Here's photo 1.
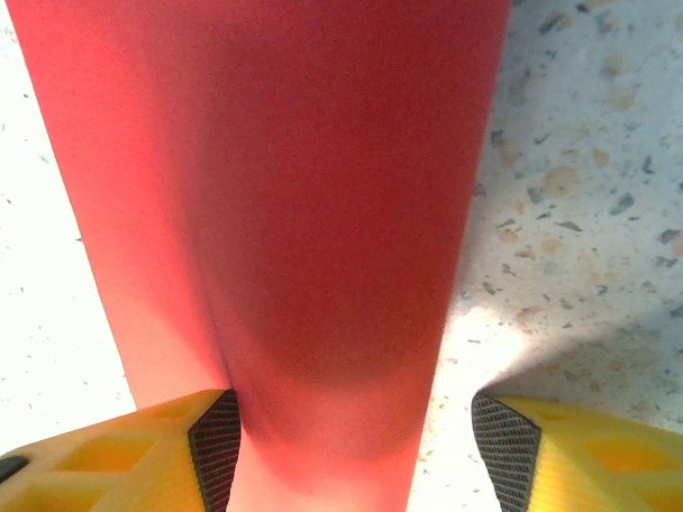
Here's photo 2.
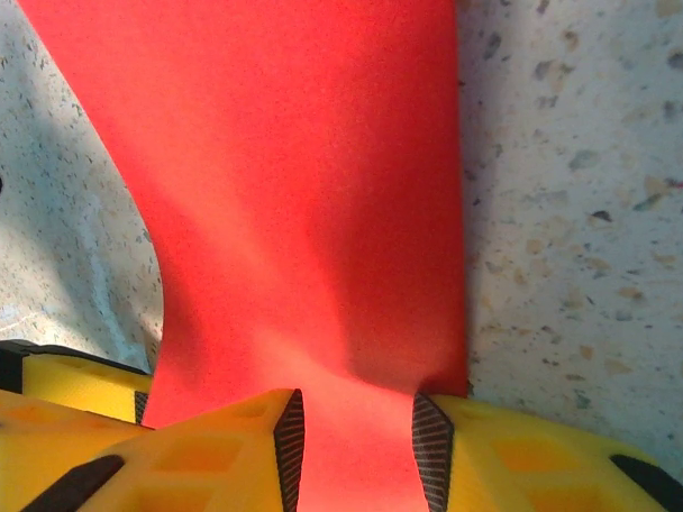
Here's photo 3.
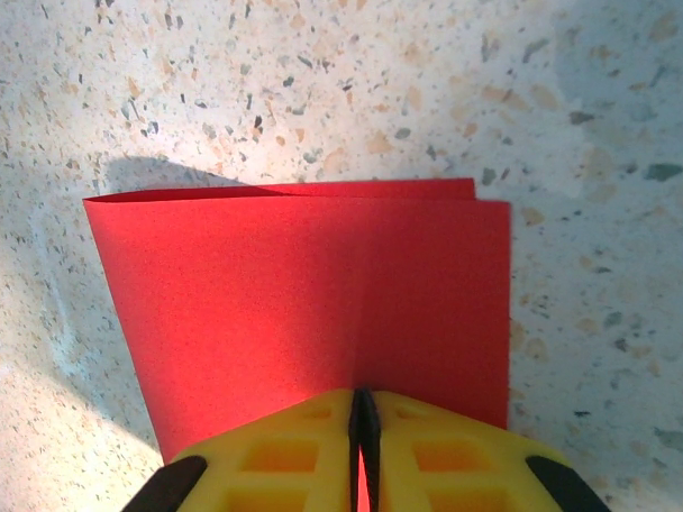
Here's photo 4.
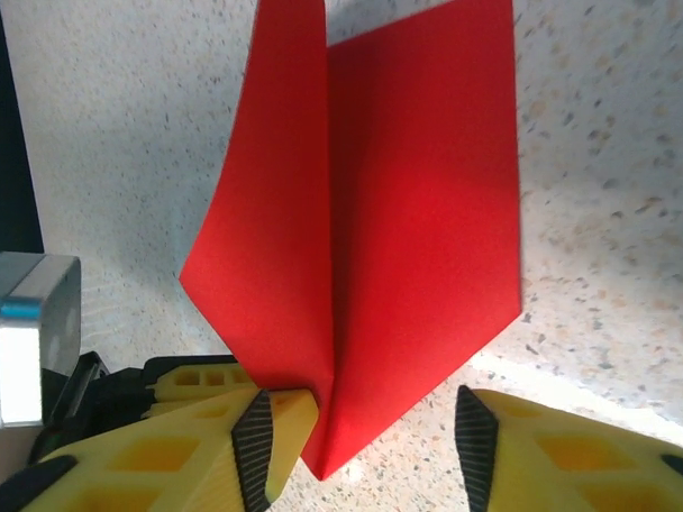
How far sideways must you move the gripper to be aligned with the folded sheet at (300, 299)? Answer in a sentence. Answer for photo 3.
It comes to 1.3 cm to the left.
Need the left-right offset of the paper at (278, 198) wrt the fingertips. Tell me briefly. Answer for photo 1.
Just about 1.5 cm to the left.
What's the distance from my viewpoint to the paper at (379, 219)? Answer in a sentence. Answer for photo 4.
I'd estimate 16.2 cm.
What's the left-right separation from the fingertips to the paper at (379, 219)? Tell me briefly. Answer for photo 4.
Close to 0.6 cm to the right.
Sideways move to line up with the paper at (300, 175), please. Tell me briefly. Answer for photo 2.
Around 1.3 cm to the left.
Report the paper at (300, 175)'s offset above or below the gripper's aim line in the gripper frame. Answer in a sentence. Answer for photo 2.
Jog 4.7 cm up.
